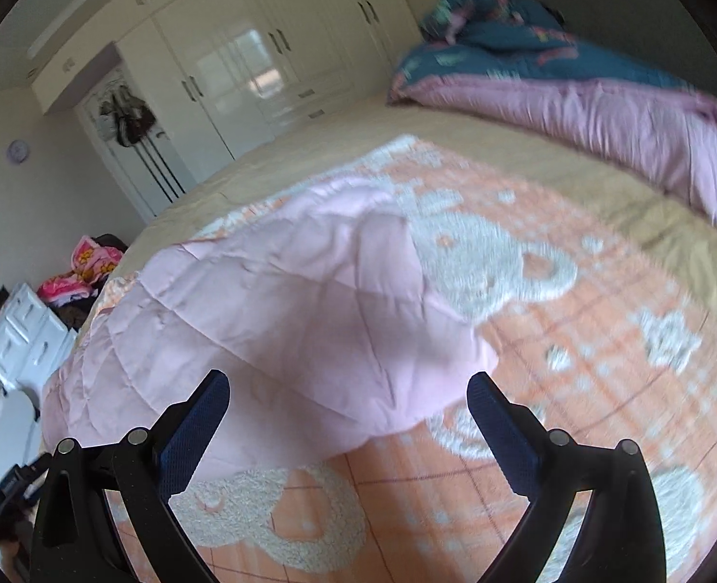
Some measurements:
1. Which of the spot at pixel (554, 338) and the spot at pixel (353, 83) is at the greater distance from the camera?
The spot at pixel (353, 83)
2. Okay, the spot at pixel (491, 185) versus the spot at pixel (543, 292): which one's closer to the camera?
The spot at pixel (543, 292)
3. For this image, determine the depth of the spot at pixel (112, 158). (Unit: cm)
~213.4 cm
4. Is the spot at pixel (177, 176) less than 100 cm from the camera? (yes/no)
No
